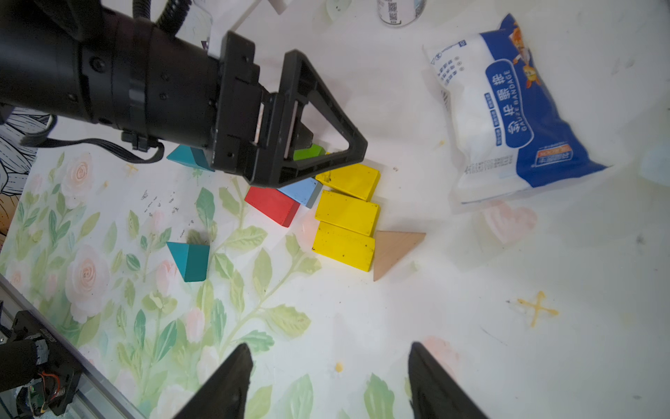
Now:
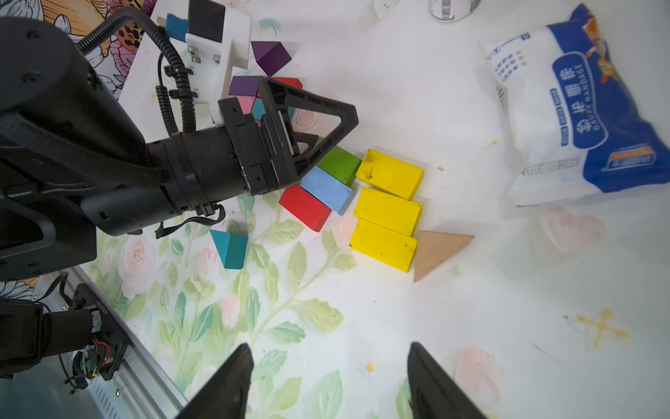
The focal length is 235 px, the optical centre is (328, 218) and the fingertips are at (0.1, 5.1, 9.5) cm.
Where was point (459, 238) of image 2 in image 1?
[412, 235]
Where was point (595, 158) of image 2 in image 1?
[525, 156]
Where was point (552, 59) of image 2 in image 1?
[485, 65]
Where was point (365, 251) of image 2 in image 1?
[328, 254]
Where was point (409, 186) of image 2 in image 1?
[367, 187]
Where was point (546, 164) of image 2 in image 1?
[485, 163]
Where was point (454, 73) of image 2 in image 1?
[403, 76]
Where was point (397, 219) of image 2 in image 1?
[357, 220]
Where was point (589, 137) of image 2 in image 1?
[518, 137]
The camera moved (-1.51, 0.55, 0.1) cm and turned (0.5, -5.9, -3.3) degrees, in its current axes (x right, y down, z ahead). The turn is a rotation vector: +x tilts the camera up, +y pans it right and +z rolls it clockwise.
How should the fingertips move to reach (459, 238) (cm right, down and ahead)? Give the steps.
In image 1: (412, 235)
Lens distortion: small
Corrected for the turn = (412, 235) rotated by (-0.5, 5.9, 3.3) degrees = (439, 244)
Disparity in x = 439 − 459 = -20 px
Pixels from centre = 439 − 328 = 111 px
Depth = (focal length × move right − pixels from centre × move ahead) ÷ disparity = (235 × (-1.51) − 111 × 0.1) ÷ (-20) = (-354.85 − 11.1) ÷ (-20) = -365.95 ÷ (-20) = 18.3 cm
Right of the camera ≈ 10.2 cm
Down from the camera ≈ 1.4 cm
Offset = (right, down, depth) − fingertips = (10.2, 1.4, 18.3) − (0.1, 5.1, 9.5) = (10.1, -3.7, 8.8) cm
Would the fingertips close on that exact spot? no
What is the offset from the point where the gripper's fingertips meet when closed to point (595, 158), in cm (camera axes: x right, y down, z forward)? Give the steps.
In image 1: (525, 156)
Lens distortion: small
Corrected for the turn = (525, 156) rotated by (-0.5, 5.9, 3.3) degrees = (573, 165)
Disparity in x = 573 − 595 = -22 px
Pixels from centre = 573 − 328 = 245 px
Depth = (focal length × move right − pixels from centre × move ahead) ÷ disparity = (235 × (-1.51) − 245 × 0.1) ÷ (-22) = (-354.85 − 24.5) ÷ (-22) = -379.35 ÷ (-22) = 17.2 cm
Right of the camera ≈ 19.7 cm
Down from the camera ≈ -4.2 cm
Offset = (right, down, depth) − fingertips = (19.7, -4.2, 17.2) − (0.1, 5.1, 9.5) = (19.6, -9.3, 7.7) cm
Would the fingertips close on that exact spot? no
